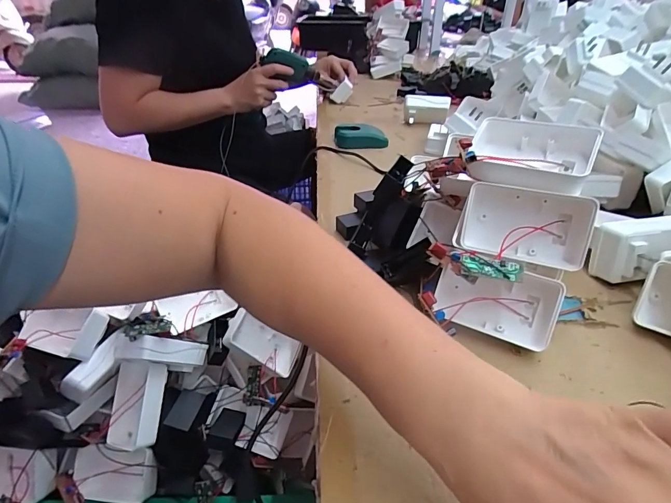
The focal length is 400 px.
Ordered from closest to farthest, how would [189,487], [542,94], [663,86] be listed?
[189,487], [663,86], [542,94]

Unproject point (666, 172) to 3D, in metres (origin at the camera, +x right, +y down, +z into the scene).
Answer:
(0.351, -0.083, 0.429)

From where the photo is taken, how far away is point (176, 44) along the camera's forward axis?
837 mm

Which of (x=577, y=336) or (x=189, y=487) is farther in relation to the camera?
(x=189, y=487)

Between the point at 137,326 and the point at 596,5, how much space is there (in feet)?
3.24

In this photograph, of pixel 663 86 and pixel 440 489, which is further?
pixel 663 86

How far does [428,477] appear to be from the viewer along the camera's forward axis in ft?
0.77

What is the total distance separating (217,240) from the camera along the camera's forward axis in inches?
9.66

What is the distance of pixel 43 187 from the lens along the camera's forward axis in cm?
17.5

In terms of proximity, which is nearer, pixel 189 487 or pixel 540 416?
pixel 540 416

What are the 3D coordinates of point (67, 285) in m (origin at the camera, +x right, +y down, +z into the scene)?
(-0.143, 0.018, 0.216)

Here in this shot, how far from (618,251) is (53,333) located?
1.863ft

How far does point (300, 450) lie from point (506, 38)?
1.10 metres

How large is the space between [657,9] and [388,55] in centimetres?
66.0

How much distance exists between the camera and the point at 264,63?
82.4 centimetres

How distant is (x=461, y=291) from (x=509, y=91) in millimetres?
572

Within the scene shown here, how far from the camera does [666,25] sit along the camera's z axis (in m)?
0.67

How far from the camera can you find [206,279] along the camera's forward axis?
259mm

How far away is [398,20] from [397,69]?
151 millimetres

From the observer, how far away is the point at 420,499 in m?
0.23

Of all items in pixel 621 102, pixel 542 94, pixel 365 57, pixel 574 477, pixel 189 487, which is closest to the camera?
pixel 574 477

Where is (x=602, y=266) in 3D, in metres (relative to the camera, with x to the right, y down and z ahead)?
(0.255, 0.014, 0.387)

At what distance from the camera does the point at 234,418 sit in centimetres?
47.4
